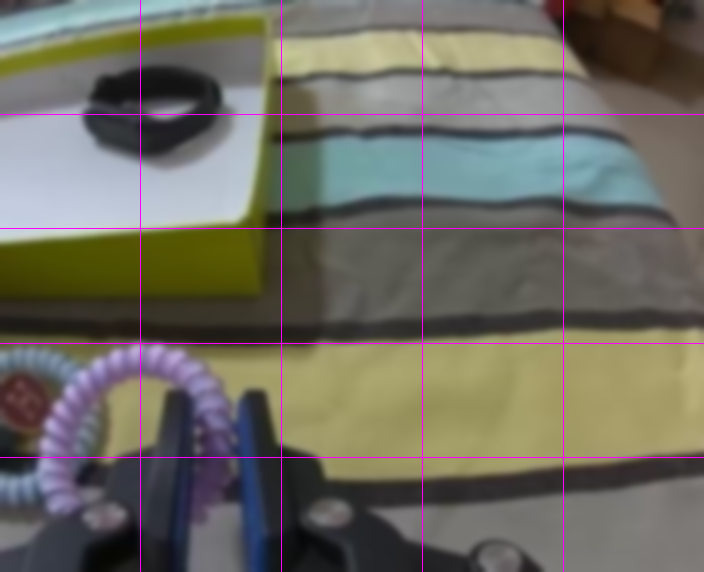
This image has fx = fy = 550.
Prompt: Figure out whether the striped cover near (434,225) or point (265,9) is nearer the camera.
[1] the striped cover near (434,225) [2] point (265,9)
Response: 1

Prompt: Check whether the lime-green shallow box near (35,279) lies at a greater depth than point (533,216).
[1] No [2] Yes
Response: 1

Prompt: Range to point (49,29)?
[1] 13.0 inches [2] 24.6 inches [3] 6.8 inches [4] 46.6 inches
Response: 1

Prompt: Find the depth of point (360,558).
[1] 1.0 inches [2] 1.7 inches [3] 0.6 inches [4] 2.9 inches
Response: 4

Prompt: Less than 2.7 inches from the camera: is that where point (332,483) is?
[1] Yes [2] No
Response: 2

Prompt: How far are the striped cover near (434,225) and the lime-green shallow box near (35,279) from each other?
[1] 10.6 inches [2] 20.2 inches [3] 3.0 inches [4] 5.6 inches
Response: 4

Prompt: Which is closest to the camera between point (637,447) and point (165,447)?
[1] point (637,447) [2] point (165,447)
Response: 2

